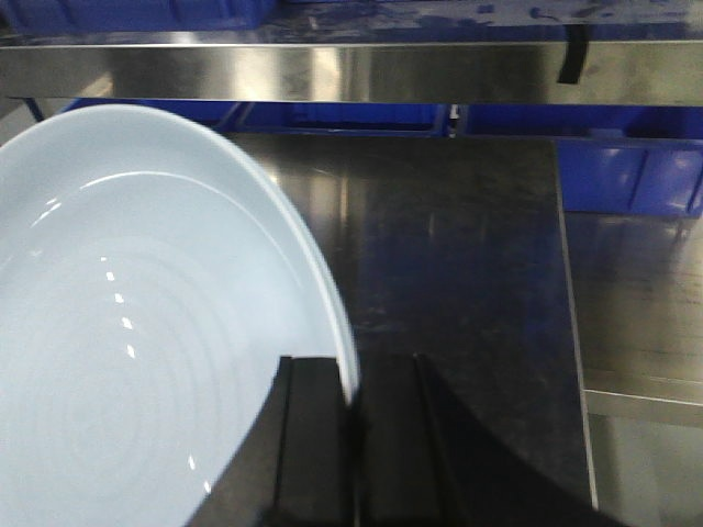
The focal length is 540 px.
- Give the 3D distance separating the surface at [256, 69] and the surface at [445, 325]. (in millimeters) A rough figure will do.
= 315
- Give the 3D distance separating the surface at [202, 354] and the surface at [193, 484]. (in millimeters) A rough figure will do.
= 39
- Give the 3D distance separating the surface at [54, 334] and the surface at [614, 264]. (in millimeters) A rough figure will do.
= 919
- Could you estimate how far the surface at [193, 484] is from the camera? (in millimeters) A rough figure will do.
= 166
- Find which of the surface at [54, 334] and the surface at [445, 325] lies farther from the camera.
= surface at [445, 325]
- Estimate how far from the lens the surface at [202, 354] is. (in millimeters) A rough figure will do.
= 180
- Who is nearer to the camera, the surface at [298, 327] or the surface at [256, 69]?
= surface at [298, 327]
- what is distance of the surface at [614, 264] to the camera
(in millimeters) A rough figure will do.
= 934
